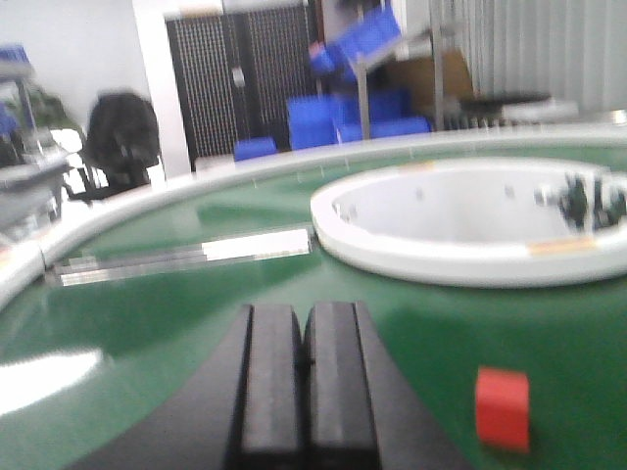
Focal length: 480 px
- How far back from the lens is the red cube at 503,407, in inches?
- 14 inches
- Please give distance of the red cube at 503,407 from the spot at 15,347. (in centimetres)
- 55 centimetres
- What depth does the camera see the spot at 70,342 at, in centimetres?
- 59 centimetres
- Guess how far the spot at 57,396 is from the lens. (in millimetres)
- 479 millimetres
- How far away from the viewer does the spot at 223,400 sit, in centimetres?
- 8 centimetres
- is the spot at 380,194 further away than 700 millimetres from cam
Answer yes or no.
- yes
